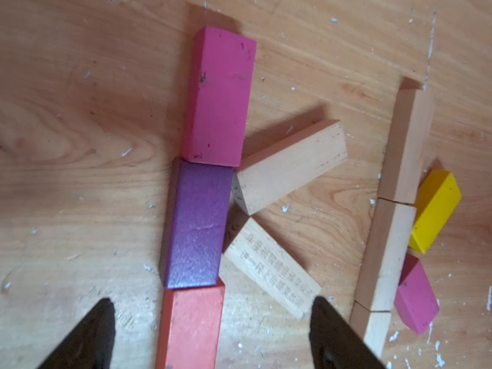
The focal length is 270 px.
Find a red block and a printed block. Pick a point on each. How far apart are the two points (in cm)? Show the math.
Red block: pixel (189, 344), depth: about 14.3 cm
Printed block: pixel (270, 267), depth: about 15.6 cm
Offset in the image plane: about 5.5 cm
Depth offset = 15.6 - 14.3 = 1.3 cm
Total distance = sqrt(offset in the image plane^2 + depth offset^2) = sqrt(5.5^2 + 1.3^2) = 5.7 cm
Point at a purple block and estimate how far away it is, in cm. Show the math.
Pixel: (197, 225)
Opposite edges: (187, 288), (205, 164)
Size in pixels = sqrt((205 - 187)^2 + (288 - 164)^2) = 125 px
Physical size: about 6.0 cm
Distance from the camera = focal length * physical size / size in pixels = 270 * 6.0 / 125 = 13.0 cm
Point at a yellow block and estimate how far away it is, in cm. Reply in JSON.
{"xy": [434, 212], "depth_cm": 21.5}
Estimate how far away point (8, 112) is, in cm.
11.3
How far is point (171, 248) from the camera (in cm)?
13.4
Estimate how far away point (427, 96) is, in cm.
19.6
